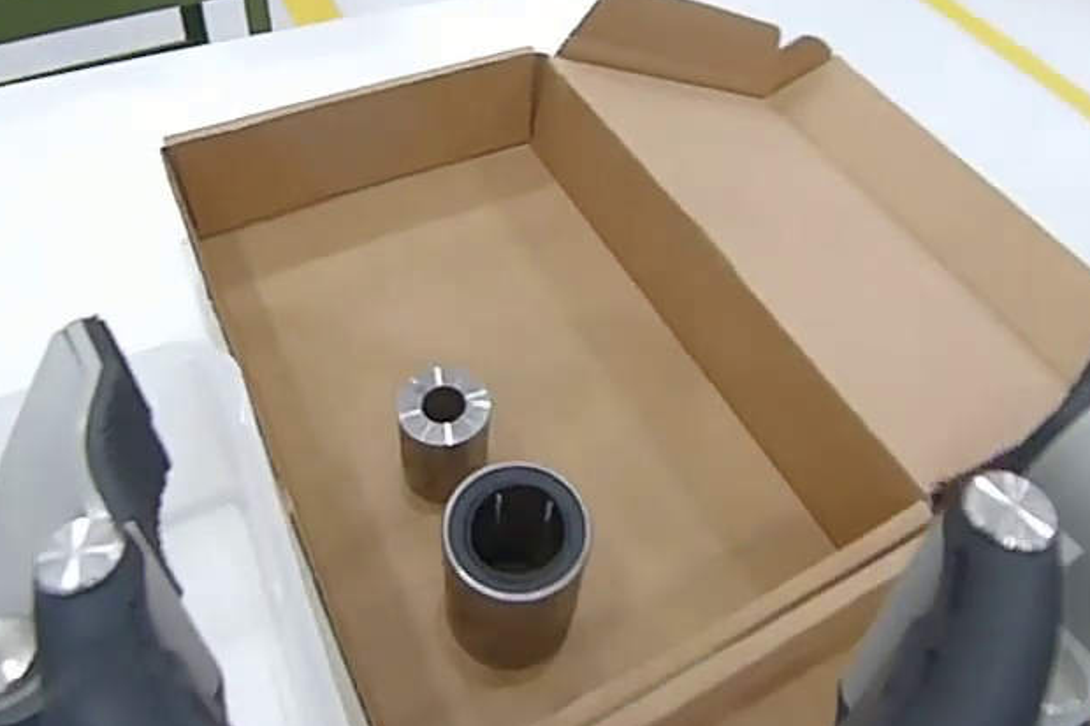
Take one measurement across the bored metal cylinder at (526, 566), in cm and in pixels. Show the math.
Real size ≈ 4.6 cm
Endpoints: (445, 566), (584, 566)
Size in pixels = 584 - 445 = 139 px
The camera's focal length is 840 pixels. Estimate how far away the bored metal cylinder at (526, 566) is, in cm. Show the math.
Distance from the camera = focal length × real size / size in pixels = 840 × 4.6 / 139 = 27.8 cm
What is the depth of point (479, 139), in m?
0.502
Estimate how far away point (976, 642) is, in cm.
7.3
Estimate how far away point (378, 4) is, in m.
1.736
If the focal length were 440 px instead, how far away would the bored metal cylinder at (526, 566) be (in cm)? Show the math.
Distance from the camera = focal length × real size / size in pixels = 440 × 4.6 / 139 = 14.6 cm
